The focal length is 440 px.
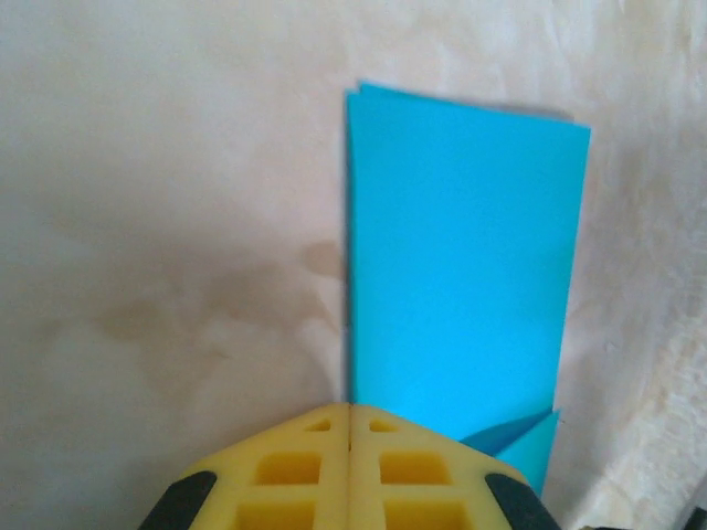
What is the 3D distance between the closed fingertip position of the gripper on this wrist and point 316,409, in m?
0.008

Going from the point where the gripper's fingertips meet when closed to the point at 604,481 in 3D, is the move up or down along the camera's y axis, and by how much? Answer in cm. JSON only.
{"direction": "down", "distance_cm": 7.9}

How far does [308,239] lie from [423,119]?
0.039 meters

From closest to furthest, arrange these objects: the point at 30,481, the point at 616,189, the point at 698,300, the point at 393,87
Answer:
the point at 30,481 < the point at 393,87 < the point at 616,189 < the point at 698,300

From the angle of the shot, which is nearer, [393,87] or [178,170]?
[178,170]

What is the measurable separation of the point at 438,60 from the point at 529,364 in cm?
10.5

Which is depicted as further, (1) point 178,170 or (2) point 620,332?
(2) point 620,332

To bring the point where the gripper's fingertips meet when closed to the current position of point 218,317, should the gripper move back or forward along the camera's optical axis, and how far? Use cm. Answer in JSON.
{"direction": "back", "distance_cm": 1.8}

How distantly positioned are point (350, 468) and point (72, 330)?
0.046 meters

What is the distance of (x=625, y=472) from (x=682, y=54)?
0.227 metres

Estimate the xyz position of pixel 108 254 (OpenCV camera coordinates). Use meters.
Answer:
(-0.035, -0.002, 0.063)

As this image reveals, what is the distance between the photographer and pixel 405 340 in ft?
0.348

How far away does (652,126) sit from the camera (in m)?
0.196

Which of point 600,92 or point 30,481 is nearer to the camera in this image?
point 30,481

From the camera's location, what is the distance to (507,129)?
119mm

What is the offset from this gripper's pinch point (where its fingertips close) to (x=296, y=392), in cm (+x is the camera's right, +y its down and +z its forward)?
(-1.1, -0.9, -0.5)

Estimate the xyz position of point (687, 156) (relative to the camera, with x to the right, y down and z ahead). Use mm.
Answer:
(188, -62, 237)

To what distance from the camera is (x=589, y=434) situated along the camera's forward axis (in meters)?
0.203

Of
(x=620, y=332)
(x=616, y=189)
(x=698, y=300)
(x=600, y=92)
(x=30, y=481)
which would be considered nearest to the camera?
(x=30, y=481)

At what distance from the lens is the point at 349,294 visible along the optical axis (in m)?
0.094

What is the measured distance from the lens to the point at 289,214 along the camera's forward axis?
0.082m

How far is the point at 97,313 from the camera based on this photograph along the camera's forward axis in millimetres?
64

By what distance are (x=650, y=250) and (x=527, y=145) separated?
140 mm

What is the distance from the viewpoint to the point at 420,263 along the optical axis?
105mm

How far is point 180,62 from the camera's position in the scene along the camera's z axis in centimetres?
6.6

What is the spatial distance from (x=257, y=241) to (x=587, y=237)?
5.59 inches

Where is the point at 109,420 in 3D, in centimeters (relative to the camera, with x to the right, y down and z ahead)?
(-3.7, 2.3, 6.7)
